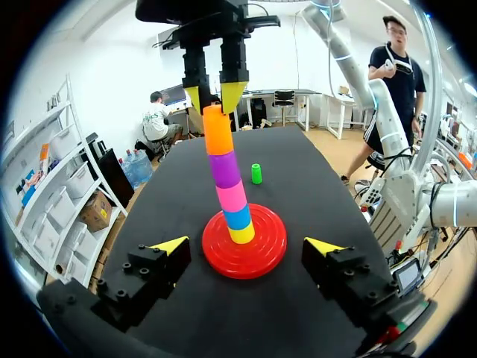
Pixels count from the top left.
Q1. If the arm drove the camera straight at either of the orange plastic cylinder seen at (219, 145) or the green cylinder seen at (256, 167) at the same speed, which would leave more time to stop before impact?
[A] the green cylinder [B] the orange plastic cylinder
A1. A

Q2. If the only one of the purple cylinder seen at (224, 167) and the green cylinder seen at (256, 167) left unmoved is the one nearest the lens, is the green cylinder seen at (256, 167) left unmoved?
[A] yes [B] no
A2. B

